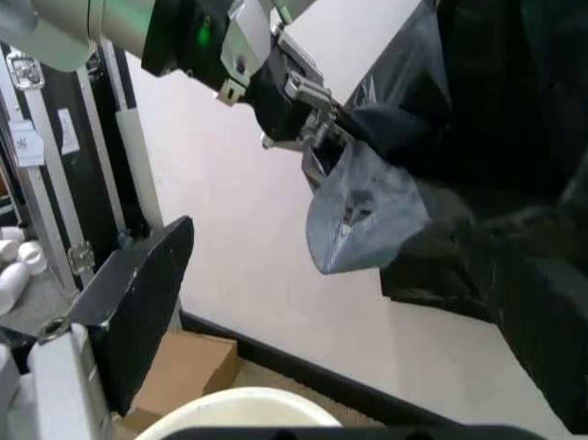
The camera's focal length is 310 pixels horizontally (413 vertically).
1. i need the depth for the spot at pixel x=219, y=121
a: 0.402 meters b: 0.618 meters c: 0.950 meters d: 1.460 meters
b
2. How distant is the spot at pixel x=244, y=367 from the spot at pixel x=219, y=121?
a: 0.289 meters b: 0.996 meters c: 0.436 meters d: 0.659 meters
c
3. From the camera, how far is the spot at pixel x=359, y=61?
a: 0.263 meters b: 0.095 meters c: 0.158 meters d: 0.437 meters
d
